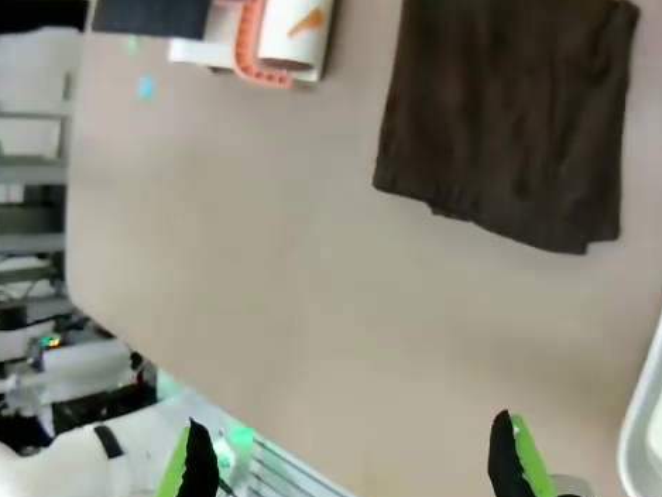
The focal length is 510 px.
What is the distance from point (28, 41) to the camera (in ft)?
9.61

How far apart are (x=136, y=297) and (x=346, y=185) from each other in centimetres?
34.2

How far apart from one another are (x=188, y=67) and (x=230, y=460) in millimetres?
535

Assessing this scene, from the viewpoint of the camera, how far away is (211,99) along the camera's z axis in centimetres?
48.4

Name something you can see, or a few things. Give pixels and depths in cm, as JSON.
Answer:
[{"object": "cloth", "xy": [507, 127], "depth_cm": 29.3}]

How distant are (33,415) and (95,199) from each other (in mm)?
2104

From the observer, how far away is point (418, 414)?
1.183ft

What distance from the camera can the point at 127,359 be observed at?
6.886 feet

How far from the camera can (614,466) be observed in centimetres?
26.9

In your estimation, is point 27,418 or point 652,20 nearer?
point 652,20

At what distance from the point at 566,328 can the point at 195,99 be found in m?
0.41

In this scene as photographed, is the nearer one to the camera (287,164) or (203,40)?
(203,40)

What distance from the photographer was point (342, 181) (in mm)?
390

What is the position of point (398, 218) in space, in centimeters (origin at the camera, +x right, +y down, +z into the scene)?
(4.8, -2.2, 36.2)

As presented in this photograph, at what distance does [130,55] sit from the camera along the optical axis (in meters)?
0.58

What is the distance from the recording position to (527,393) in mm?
308

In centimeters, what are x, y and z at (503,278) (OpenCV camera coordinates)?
(11.0, 1.9, 31.6)

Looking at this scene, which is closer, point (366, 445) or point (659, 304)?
point (659, 304)
